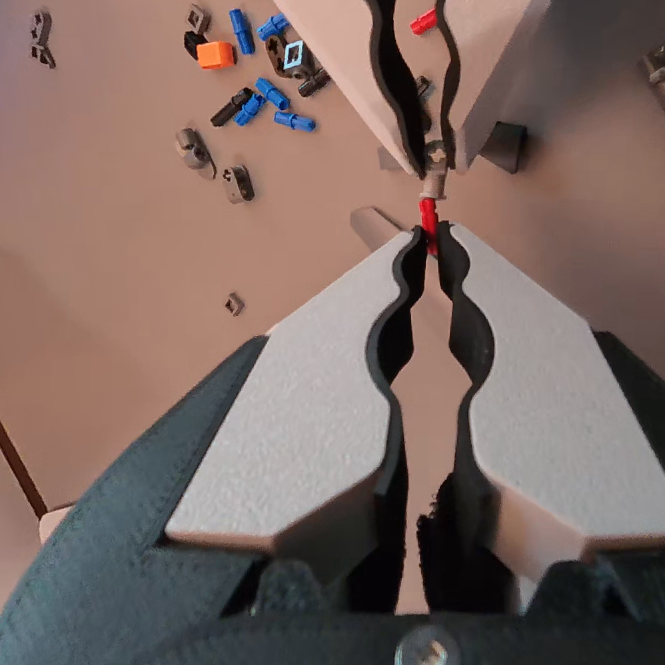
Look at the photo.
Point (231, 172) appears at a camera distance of 22 cm.
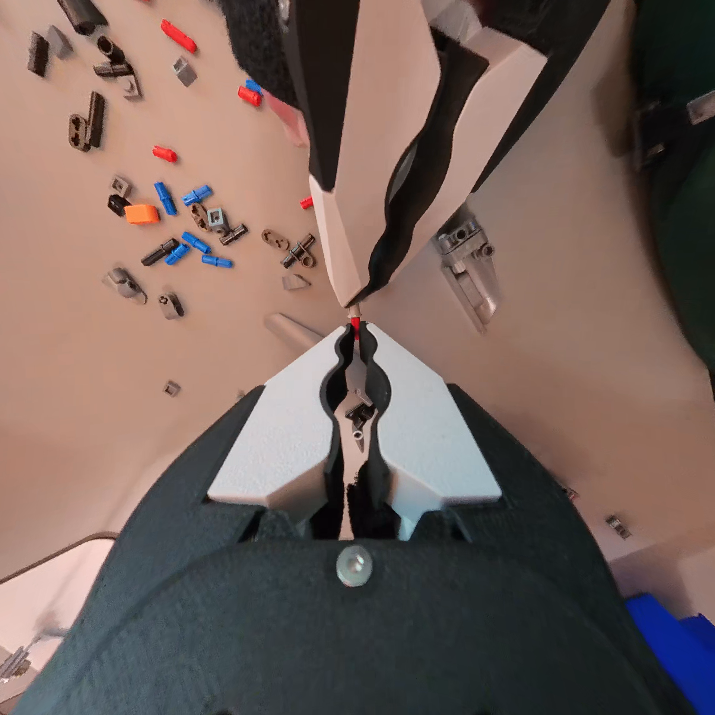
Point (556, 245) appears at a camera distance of 18 cm.
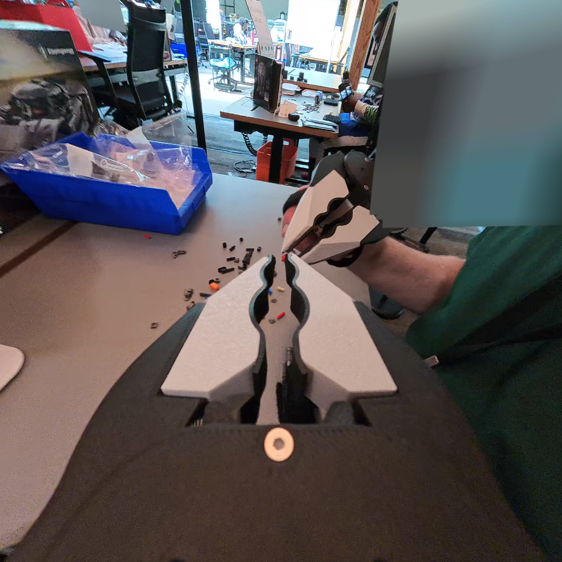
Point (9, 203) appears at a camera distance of 42 cm.
